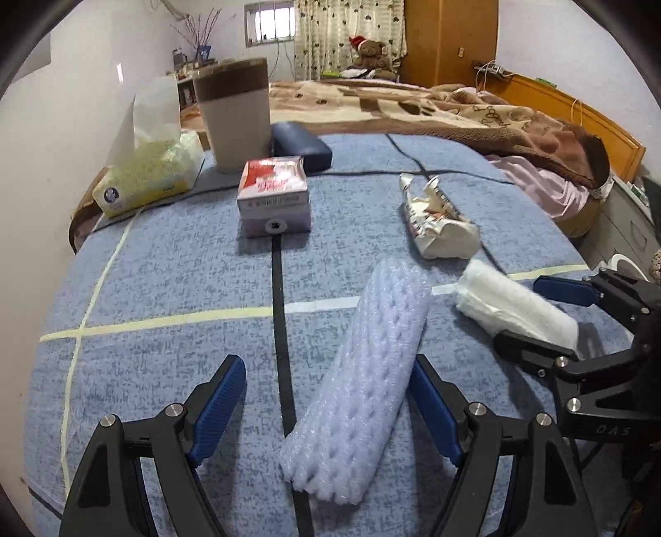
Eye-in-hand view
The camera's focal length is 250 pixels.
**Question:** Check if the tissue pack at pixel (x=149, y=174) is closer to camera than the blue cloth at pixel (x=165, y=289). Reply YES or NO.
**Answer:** NO

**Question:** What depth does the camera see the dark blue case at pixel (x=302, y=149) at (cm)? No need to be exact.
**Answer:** Approximately 24 cm.

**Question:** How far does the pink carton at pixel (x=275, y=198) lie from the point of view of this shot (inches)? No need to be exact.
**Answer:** About 6 in.

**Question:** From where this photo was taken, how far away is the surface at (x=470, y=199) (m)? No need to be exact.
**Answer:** It's about 0.22 m away.

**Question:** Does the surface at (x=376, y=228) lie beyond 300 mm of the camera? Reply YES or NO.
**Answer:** NO

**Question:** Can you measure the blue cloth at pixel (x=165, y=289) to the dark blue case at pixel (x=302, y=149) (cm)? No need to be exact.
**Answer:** ~20 cm

